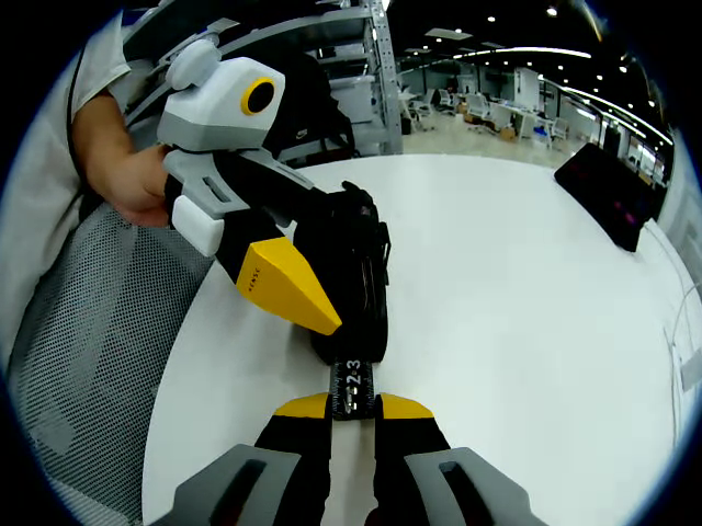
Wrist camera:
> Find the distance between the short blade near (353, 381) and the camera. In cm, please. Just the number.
11
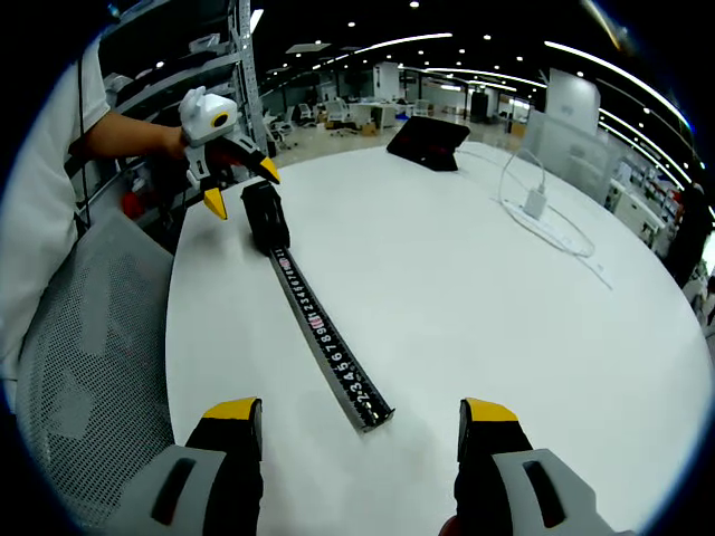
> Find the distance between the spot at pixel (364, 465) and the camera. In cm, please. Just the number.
13
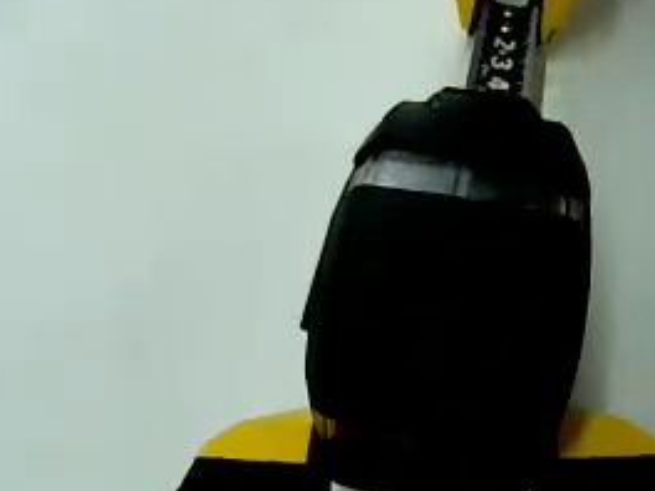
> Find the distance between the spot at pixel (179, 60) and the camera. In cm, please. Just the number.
23
